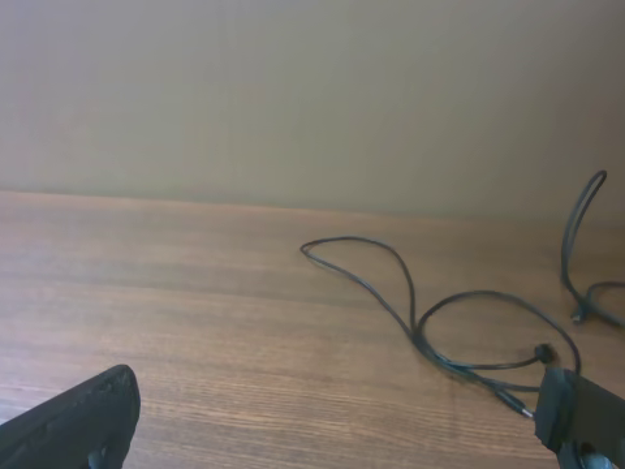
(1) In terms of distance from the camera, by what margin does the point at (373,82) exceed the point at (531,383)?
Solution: 9.1 inches
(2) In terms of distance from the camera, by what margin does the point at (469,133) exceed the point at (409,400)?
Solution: 9.7 inches
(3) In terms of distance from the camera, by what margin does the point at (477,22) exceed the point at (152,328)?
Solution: 4.0 inches
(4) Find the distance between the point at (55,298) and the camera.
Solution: 17.5 inches
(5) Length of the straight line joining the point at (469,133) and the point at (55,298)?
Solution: 20.8 inches
